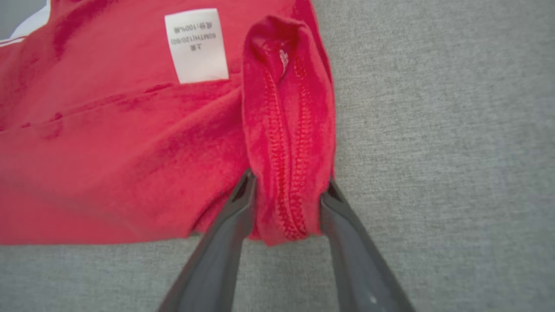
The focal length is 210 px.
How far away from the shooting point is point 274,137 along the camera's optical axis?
0.343ft

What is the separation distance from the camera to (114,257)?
0.113m

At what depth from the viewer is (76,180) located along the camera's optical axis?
124mm

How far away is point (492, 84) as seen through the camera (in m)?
0.101

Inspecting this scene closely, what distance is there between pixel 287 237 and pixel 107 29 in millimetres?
225

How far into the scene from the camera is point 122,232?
0.114 m

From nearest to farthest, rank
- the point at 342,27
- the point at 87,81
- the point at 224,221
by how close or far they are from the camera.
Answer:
the point at 224,221
the point at 342,27
the point at 87,81

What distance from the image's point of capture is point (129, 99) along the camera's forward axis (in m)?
0.140

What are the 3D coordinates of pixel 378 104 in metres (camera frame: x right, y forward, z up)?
(0.051, 0.109, 0.026)

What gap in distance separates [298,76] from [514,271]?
12.4cm

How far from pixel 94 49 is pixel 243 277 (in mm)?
211

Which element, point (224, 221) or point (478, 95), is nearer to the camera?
point (224, 221)

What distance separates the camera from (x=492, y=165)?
90mm

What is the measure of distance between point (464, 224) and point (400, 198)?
2.6 cm

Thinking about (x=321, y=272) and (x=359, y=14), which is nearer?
(x=321, y=272)

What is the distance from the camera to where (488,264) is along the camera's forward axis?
8.0 centimetres

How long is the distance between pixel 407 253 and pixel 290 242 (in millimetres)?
48

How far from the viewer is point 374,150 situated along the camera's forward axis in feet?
0.333

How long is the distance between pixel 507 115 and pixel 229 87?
13.9cm

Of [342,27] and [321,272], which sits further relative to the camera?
[342,27]

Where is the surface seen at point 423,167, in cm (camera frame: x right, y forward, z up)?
(6.5, 9.5, -0.6)

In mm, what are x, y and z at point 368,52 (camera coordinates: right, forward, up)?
(52, 121, 59)

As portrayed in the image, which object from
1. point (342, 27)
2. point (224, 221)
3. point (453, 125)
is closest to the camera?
point (224, 221)
